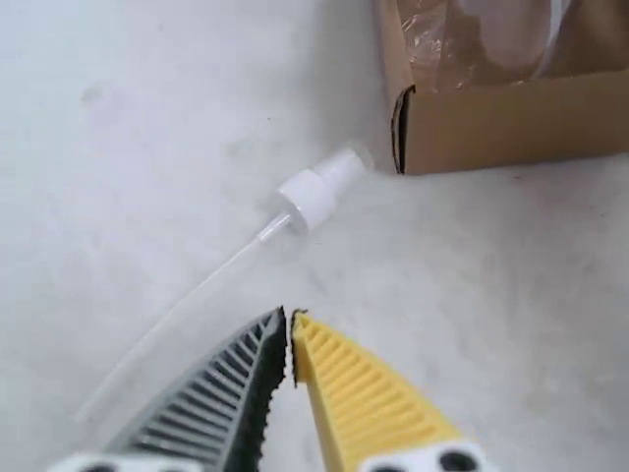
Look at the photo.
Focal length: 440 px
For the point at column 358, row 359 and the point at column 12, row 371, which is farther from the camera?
That's the point at column 12, row 371.
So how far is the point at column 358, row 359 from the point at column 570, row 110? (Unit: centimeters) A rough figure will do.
Approximately 13 centimetres.
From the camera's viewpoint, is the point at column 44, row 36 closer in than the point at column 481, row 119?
No.
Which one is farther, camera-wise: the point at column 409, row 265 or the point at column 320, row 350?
The point at column 409, row 265 lies farther out.
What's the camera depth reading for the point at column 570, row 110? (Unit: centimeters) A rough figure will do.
It's 17 centimetres away.
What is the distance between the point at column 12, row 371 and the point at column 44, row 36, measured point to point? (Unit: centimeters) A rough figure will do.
Around 21 centimetres.
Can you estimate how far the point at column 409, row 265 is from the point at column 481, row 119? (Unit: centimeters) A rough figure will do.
Looks like 6 centimetres.
